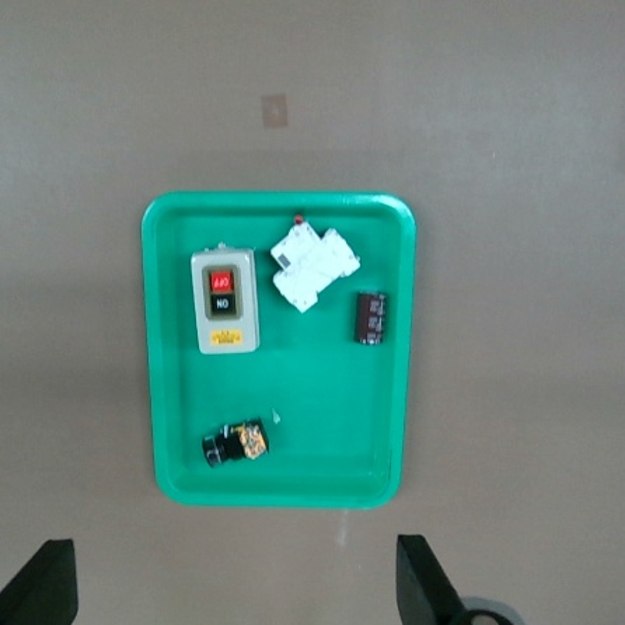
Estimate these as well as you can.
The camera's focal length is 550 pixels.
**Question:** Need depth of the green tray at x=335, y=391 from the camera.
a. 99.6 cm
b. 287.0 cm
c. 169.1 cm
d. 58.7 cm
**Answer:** d.

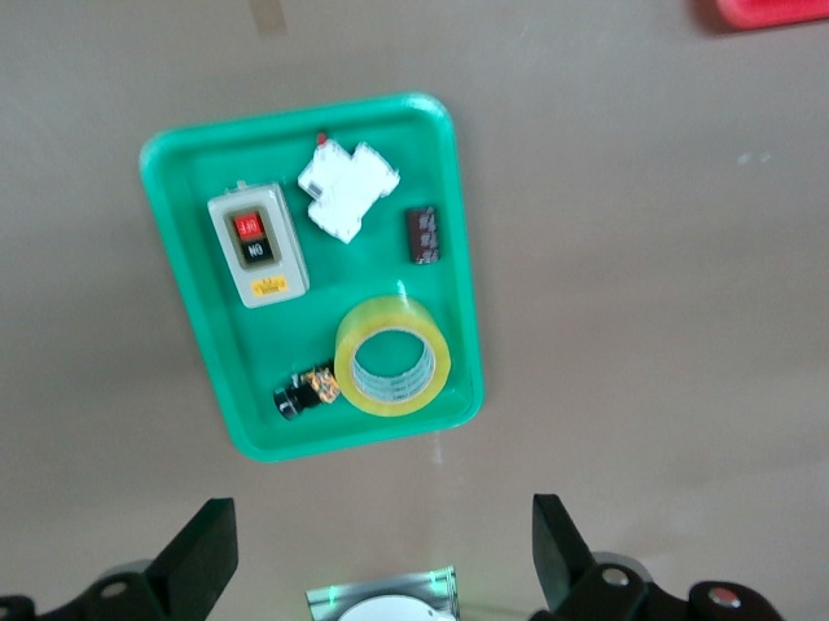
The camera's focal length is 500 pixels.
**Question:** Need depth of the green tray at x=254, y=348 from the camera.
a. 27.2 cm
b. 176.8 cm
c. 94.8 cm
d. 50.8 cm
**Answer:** d.

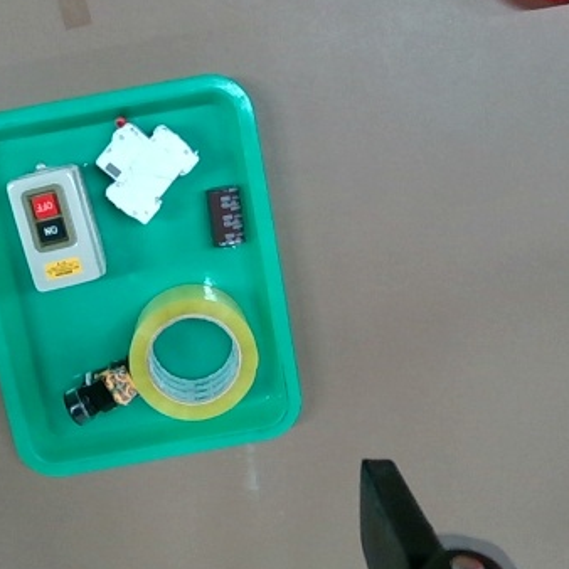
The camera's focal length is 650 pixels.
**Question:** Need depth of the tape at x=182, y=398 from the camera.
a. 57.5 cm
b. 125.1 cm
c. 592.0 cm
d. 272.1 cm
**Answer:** a.

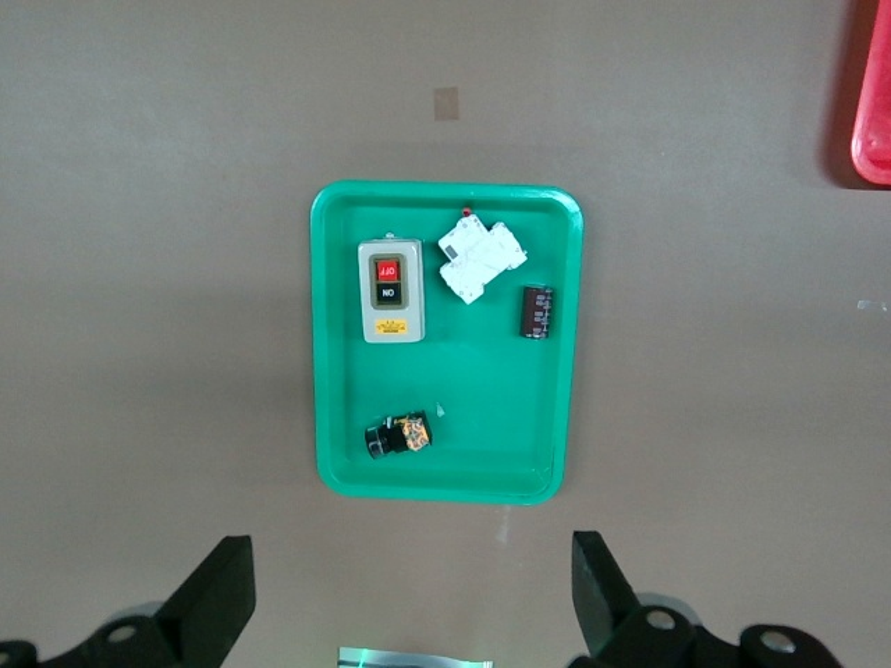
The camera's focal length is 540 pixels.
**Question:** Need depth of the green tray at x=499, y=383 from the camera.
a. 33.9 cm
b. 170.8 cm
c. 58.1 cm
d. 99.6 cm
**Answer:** c.

